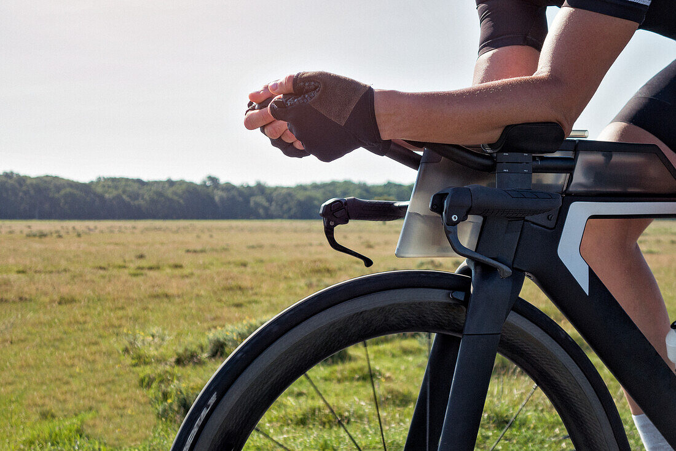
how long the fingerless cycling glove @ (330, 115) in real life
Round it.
Approximately 15 cm.
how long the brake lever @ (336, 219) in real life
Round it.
Approximately 13 cm.
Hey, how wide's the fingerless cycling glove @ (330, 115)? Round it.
Approximately 11 cm.
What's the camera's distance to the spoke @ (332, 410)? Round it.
Approximately 91 cm.
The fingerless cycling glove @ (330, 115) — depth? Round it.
Approximately 81 cm.
